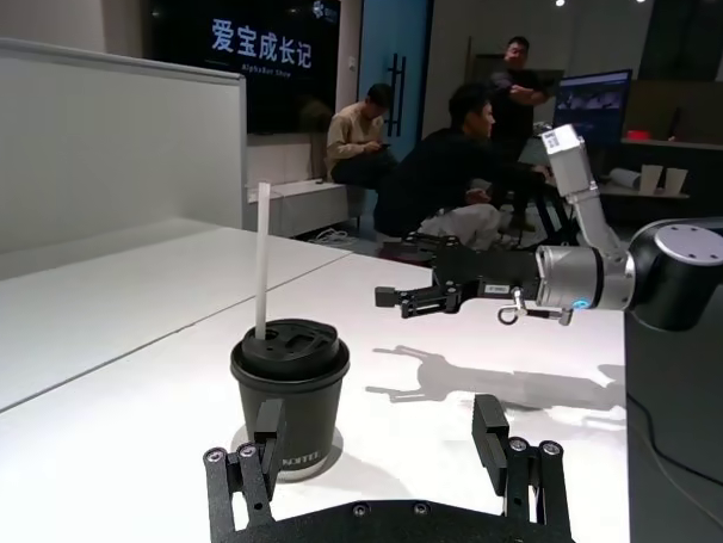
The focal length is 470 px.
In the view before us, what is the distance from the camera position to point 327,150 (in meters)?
3.109

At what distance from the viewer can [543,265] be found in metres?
0.442

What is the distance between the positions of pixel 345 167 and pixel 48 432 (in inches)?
107.65

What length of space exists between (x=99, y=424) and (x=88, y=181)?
29.47 inches

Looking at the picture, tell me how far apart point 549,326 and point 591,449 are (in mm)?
291

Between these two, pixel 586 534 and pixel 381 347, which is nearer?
pixel 586 534

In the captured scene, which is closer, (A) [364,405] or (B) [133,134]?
(A) [364,405]

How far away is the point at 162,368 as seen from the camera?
21.66 inches

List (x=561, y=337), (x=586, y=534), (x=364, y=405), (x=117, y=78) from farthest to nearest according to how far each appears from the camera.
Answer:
(x=117, y=78) → (x=561, y=337) → (x=364, y=405) → (x=586, y=534)

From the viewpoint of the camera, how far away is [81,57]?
3.126ft

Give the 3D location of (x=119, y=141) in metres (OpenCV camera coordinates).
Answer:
(-0.553, -0.298, 1.065)

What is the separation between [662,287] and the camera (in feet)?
1.355

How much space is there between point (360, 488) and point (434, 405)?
0.484 feet

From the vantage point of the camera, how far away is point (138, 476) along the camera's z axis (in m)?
0.385

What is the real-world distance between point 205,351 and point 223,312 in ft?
0.415

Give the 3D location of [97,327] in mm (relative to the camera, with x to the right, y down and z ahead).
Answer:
(-362, 77, 637)

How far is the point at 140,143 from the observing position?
1116 mm

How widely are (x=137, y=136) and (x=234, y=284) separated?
0.535 meters

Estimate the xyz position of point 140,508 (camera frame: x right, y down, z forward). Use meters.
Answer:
(-0.169, 0.181, 0.355)

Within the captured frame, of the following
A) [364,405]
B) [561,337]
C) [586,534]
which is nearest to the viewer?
[586,534]

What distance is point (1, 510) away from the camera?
1.136ft

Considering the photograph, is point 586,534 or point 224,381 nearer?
point 586,534

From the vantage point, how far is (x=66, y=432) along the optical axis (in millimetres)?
431
